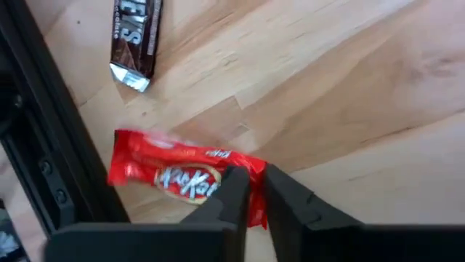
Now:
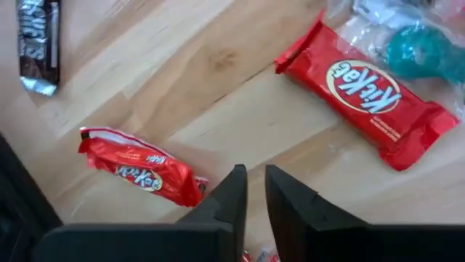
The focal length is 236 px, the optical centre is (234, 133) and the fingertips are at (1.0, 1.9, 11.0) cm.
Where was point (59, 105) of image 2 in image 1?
[149, 104]
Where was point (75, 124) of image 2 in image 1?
[164, 131]
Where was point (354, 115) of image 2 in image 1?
out of view
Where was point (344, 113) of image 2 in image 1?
out of view
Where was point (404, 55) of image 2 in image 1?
out of view
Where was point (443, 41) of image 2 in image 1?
out of view
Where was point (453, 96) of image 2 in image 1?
out of view
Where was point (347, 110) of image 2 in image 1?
out of view
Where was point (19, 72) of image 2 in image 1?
[110, 58]
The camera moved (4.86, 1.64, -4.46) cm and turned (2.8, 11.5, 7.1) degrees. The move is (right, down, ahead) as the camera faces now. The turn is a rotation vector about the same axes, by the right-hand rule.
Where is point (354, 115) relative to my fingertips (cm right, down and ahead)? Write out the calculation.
Match in image 1: out of view, so can't triangulate
Estimated depth ~ 11.1 cm
Right of the camera = (x - centre x) * depth / focal length = (354 - 234) * 11.1 / 236 = 5.6 cm
Down from the camera = (y - centre y) * depth / focal length = (115 - 133) * 11.1 / 236 = -0.8 cm
Offset = (right, down, depth) - fingertips = (5.6, -0.8, 11.1) - (1.0, 1.9, 11.0) = (4.6, -2.7, 0.1) cm
Between the fingers? no
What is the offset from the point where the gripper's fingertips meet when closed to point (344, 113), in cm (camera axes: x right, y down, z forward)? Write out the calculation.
Match in image 1: out of view, so can't triangulate
Estimated depth ~ 11.3 cm
Right of the camera = (x - centre x) * depth / focal length = (344 - 234) * 11.3 / 236 = 5.3 cm
Down from the camera = (y - centre y) * depth / focal length = (113 - 133) * 11.3 / 236 = -1.0 cm
Offset = (right, down, depth) - fingertips = (5.3, -1.0, 11.3) - (1.0, 1.9, 11.0) = (4.3, -2.9, 0.3) cm
Between the fingers? no
